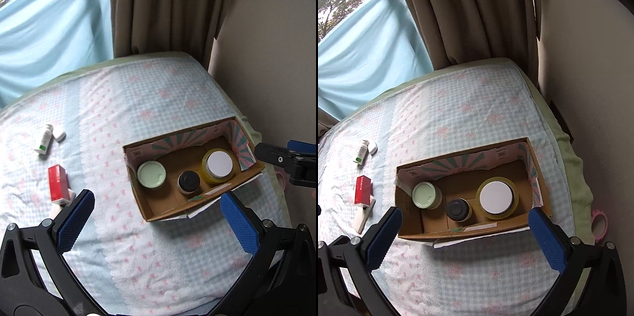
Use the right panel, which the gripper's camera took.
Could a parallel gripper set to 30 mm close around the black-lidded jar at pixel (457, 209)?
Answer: no
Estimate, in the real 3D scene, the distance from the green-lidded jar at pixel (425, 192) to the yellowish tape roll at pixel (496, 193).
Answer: 175 mm
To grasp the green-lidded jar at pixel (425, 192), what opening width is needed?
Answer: 80 mm
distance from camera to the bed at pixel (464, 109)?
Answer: 483 mm
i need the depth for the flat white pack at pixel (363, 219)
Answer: 417 mm
